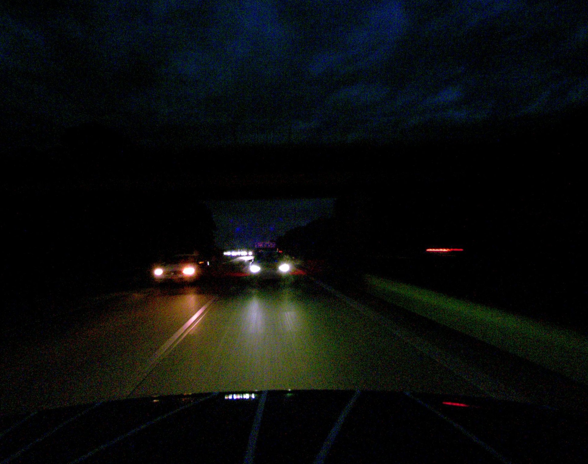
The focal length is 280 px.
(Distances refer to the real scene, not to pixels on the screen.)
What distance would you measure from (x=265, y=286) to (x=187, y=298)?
339cm

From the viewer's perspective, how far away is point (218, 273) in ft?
62.7

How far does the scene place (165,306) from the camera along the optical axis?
8031 millimetres

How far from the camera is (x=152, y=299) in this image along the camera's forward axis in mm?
9139

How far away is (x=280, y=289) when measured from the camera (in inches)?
431

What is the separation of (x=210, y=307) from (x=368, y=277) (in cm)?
524

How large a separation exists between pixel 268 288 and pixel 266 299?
2118 millimetres

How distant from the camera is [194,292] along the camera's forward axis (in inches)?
417

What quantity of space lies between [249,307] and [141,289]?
701 centimetres

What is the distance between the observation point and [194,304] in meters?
8.20

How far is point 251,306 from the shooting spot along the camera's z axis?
7.99m

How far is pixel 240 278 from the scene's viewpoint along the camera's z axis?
15.8 meters

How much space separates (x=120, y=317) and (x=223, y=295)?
3715 mm

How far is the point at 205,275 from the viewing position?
14.7 metres

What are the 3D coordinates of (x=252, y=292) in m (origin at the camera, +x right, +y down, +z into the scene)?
(-1.58, 2.32, 10.32)

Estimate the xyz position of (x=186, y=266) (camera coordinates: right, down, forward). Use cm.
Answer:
(-518, 165, 1287)

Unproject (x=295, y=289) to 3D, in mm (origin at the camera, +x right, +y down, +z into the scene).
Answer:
(56, 2238, 10667)

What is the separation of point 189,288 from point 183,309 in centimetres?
460
